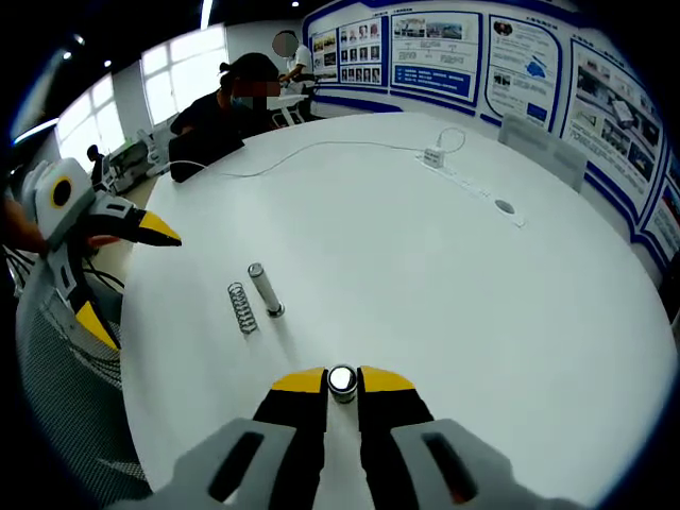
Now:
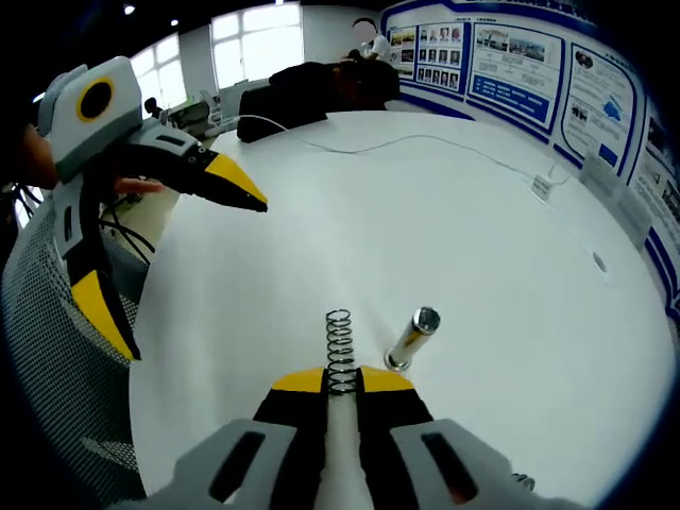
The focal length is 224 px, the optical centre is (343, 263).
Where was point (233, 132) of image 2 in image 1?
[167, 173]
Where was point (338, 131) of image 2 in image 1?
[250, 156]
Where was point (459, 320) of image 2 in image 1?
[322, 278]
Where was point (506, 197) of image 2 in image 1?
[390, 176]
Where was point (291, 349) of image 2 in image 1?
[212, 317]
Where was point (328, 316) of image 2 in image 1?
[233, 292]
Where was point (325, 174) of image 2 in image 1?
[235, 198]
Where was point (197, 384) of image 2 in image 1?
[162, 355]
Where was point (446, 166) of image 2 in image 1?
[336, 164]
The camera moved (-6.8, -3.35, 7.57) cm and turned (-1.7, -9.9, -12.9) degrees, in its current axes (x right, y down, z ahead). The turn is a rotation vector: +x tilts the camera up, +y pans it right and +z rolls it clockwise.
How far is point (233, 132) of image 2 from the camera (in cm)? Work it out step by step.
Match in image 1: (167, 173)
Lens distortion: too large to triangulate
Estimated depth ≈ 49.2 cm
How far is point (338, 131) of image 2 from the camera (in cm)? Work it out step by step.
Match in image 1: (250, 156)
Lens distortion: too large to triangulate
Estimated depth ≈ 41.5 cm
